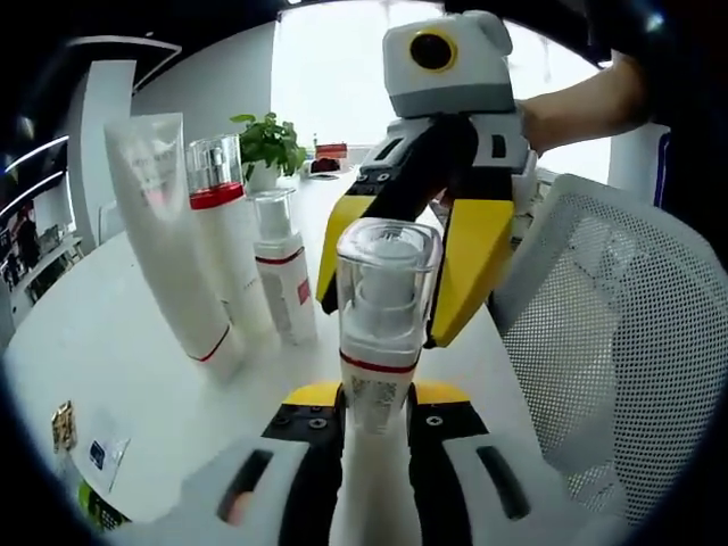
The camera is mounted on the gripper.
What's the camera's distance to the small pump bottle at [284, 278] (inches)?
5.8in.
The tall white tube at [172, 239] is less than 9.5in from camera, true? (yes/no)
Yes.
Let me know the depth of the white pump bottle at [377, 341]. [inches]
2.8in.
Which is the more faraway one, the red-banded bottle at [222, 211] or the potted plant at [266, 142]?
The potted plant.
Along the camera's depth axis, how much farther is point [488, 312] than point [461, 383] (inches)?
2.7in.
